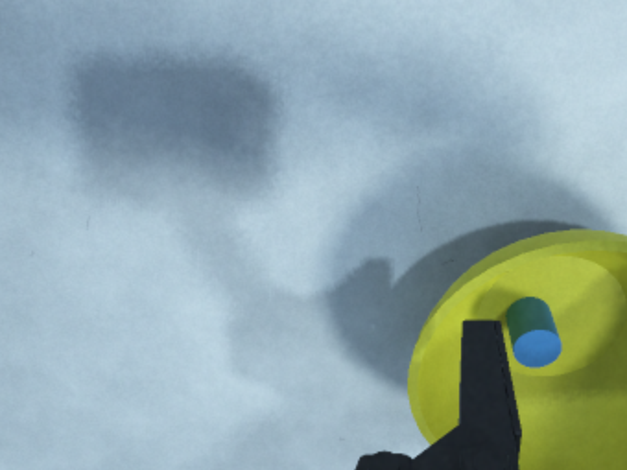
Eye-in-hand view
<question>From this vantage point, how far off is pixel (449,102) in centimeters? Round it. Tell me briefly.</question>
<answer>Roughly 16 cm.</answer>
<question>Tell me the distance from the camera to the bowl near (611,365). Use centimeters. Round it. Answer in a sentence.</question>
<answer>The camera is 19 cm from the bowl near (611,365).</answer>
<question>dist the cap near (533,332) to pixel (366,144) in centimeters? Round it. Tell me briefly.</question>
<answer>Approximately 8 cm.</answer>
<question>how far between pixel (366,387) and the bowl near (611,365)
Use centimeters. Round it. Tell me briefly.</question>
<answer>Roughly 9 cm in a straight line.</answer>
